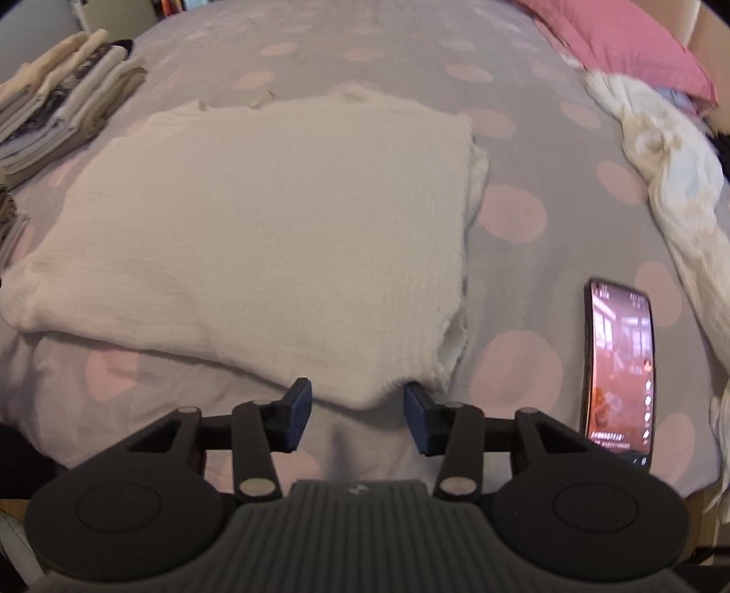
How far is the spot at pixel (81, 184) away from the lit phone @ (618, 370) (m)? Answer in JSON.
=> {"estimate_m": 0.628}
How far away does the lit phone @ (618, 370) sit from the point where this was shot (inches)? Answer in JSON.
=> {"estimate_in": 8.0}
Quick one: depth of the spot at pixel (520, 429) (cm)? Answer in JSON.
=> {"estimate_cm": 7.8}
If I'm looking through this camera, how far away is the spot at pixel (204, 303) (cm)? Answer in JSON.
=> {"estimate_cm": 21.4}
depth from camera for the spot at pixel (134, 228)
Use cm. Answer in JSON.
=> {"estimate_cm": 27.0}
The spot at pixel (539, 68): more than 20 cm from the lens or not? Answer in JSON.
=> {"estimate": true}
